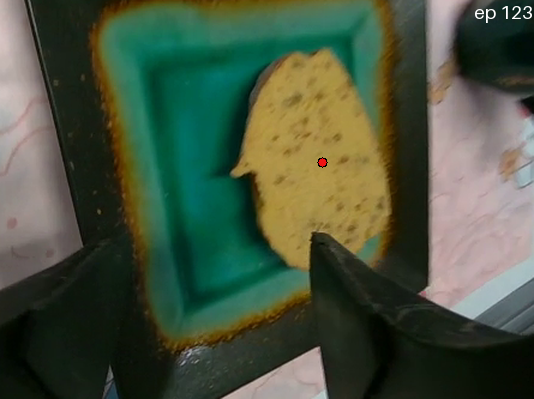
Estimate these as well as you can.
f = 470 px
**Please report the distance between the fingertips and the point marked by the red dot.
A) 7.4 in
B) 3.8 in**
B) 3.8 in

